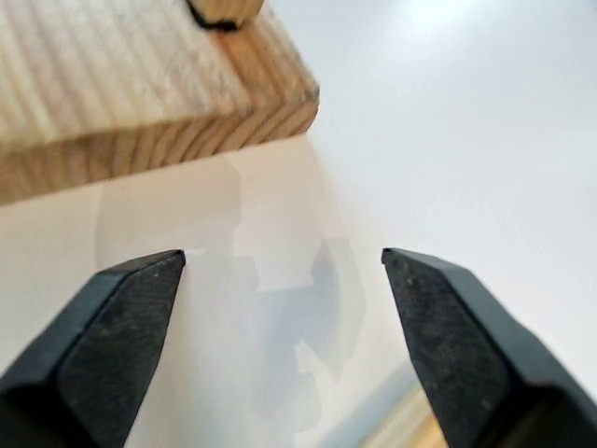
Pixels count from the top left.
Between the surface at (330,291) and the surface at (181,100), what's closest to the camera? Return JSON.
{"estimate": "surface at (181,100)"}
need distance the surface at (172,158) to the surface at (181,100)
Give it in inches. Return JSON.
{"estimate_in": 0.8}
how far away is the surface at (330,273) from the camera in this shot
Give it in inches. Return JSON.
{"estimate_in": 4.6}
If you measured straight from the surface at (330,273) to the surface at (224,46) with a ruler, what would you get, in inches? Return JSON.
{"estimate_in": 3.8}
